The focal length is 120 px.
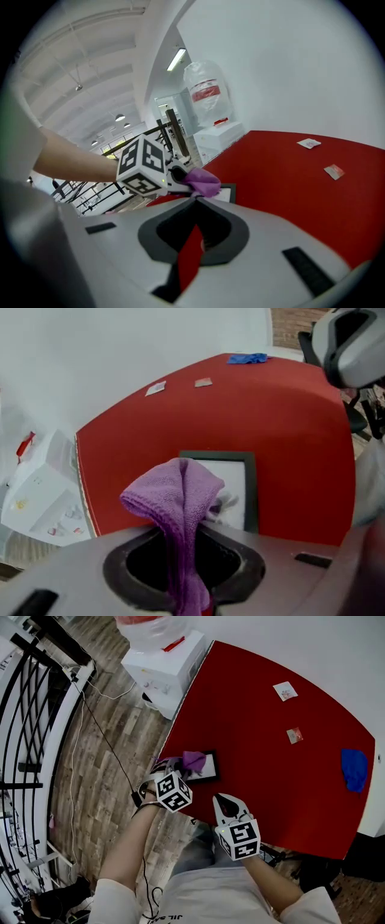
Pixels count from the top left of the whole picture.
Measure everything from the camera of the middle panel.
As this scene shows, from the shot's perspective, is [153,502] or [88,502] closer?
[153,502]

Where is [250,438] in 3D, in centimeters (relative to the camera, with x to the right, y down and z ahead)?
(10.3, -4.2, 20.9)

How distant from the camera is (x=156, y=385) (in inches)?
19.39

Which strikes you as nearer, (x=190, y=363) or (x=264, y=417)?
(x=264, y=417)

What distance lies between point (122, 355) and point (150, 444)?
527 millimetres

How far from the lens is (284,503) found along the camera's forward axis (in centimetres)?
13.3

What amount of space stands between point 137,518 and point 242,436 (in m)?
0.218

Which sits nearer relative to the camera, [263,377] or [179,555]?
[179,555]

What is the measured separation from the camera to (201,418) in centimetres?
27.0

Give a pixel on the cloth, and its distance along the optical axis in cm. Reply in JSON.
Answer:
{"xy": [178, 495], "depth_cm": 10.0}

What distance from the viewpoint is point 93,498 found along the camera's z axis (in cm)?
18.5

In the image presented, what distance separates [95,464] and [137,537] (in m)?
0.269

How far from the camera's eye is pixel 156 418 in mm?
313

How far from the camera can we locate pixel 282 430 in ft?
0.682

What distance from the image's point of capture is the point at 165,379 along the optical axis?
1.809 ft

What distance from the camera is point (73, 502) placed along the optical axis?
258 mm

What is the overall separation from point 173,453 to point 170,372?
2.135 feet

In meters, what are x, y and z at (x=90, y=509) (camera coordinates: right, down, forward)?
(-0.182, 0.087, 0.171)
